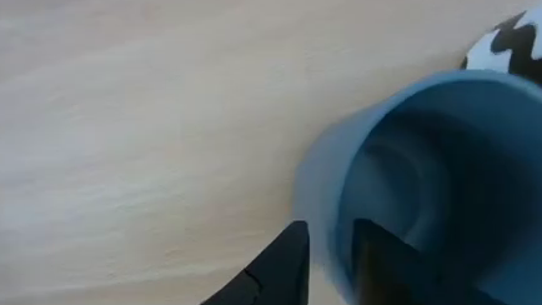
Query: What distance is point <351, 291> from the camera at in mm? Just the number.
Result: 96
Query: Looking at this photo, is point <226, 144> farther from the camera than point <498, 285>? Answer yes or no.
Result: yes
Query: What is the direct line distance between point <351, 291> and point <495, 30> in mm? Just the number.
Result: 175
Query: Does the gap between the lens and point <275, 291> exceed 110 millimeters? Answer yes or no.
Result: no
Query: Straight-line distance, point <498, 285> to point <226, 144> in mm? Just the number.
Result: 128
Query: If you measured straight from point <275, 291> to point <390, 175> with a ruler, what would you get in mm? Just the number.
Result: 126
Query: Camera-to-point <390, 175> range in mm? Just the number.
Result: 180
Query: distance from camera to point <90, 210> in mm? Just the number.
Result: 187
